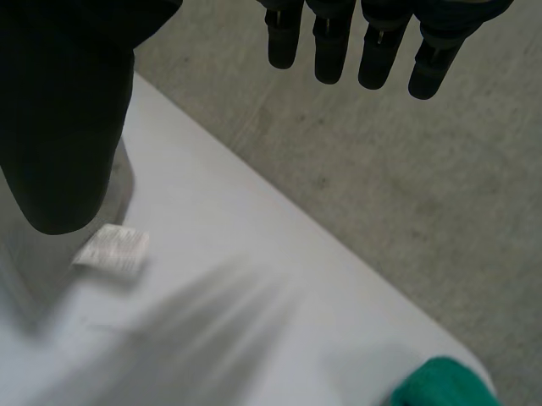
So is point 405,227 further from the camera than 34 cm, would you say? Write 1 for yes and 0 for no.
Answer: 1
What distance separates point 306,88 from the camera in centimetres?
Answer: 66.8 cm
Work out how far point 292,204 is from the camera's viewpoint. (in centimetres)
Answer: 69.6 cm
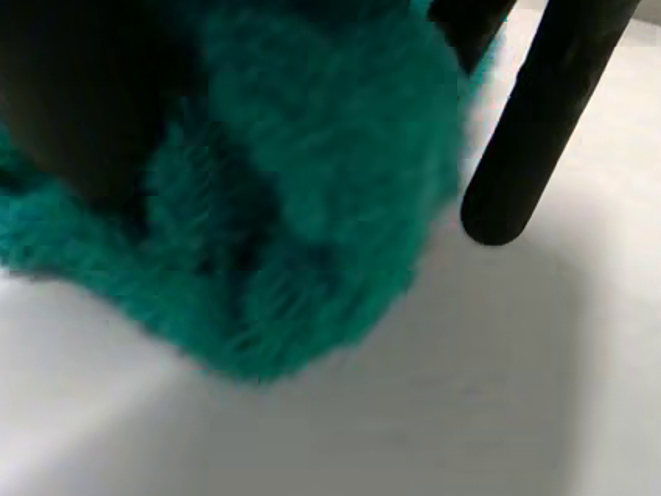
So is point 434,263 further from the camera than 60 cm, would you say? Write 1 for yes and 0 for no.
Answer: 0
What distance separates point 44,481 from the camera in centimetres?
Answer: 23.4 cm
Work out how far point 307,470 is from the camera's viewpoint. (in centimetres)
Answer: 24.9 cm
